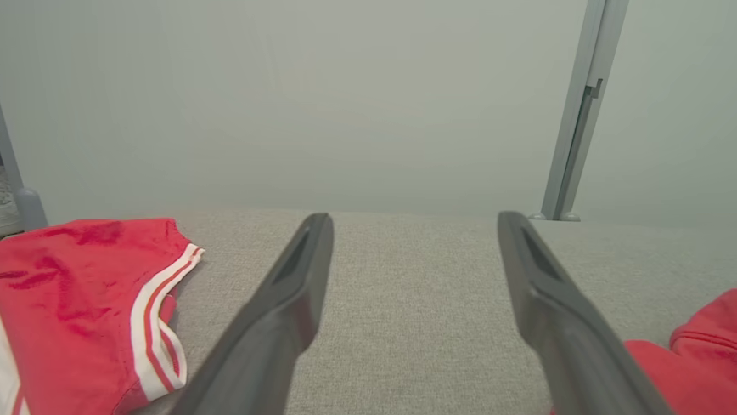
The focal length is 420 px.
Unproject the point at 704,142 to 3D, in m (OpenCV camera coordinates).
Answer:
(0.630, -0.122, 0.696)

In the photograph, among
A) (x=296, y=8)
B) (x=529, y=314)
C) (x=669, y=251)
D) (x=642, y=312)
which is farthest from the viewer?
(x=296, y=8)

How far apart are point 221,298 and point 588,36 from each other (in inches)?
26.00

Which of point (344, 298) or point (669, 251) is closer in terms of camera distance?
point (344, 298)

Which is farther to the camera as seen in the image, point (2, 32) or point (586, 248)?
point (2, 32)

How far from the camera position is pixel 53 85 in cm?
71.9

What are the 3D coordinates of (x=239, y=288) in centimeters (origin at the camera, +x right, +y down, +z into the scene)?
(-9.9, 6.3, 33.9)

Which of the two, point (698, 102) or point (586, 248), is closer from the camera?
point (586, 248)

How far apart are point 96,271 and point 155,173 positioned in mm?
541

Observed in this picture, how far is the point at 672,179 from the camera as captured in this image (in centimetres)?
73.3

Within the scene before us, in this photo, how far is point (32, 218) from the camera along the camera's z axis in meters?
0.820

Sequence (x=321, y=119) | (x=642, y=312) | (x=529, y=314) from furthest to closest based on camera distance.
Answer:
1. (x=321, y=119)
2. (x=642, y=312)
3. (x=529, y=314)

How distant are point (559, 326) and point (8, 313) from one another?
29.4 cm

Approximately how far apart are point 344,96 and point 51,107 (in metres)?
0.484

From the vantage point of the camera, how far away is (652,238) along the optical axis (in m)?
0.434

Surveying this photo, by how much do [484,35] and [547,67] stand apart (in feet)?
0.398

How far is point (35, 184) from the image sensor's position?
2.631 feet

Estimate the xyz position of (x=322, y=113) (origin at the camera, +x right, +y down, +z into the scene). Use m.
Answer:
(-0.076, -0.159, 0.713)

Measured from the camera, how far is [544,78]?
665 mm

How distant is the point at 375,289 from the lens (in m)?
0.338

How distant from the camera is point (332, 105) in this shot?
70.6cm

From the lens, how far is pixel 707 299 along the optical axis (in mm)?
324
